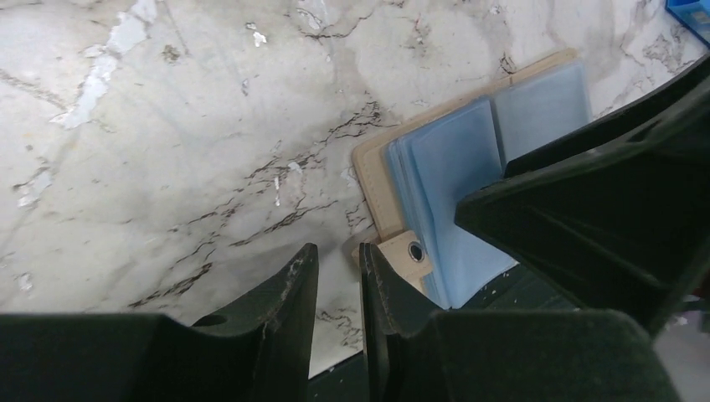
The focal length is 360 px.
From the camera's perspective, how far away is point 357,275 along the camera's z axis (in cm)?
17.3

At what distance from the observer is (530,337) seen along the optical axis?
3.3 cm

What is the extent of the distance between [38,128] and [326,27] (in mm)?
102

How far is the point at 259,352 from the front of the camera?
0.061 metres

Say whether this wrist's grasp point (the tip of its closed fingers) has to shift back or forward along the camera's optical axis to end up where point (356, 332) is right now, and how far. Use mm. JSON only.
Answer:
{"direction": "forward", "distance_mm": 30}

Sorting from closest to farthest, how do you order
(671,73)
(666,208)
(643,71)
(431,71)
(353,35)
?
1. (666,208)
2. (353,35)
3. (431,71)
4. (643,71)
5. (671,73)

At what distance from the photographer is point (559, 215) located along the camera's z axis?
0.126m

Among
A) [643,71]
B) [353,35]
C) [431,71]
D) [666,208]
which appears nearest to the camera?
[666,208]

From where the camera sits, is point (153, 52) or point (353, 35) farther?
point (353, 35)

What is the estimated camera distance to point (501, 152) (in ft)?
0.639

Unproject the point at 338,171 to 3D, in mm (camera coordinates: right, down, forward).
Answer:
(-9, -15, 158)

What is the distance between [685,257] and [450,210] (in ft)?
0.302

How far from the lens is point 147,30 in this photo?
11.5cm

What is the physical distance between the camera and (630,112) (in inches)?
5.63

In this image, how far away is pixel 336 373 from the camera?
0.179m

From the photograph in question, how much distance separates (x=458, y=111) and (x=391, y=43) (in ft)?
0.155

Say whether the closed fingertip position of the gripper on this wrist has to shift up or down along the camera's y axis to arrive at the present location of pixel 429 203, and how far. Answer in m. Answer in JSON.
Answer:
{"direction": "up", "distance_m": 0.019}

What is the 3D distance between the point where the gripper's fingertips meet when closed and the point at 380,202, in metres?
0.034

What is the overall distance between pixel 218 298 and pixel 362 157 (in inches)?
3.30

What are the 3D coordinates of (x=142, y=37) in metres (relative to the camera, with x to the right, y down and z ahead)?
(-0.069, -0.054, 0.115)

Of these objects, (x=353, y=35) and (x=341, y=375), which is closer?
(x=353, y=35)

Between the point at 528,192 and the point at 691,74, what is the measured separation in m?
0.070

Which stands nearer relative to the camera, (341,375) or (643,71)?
(341,375)

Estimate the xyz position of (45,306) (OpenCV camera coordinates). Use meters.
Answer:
(-0.101, 0.032, 0.115)

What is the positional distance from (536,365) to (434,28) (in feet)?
0.557

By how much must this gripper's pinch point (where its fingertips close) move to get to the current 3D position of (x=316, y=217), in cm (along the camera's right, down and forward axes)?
(-1.1, -1.4, 0.8)

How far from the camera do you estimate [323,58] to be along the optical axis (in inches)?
5.74
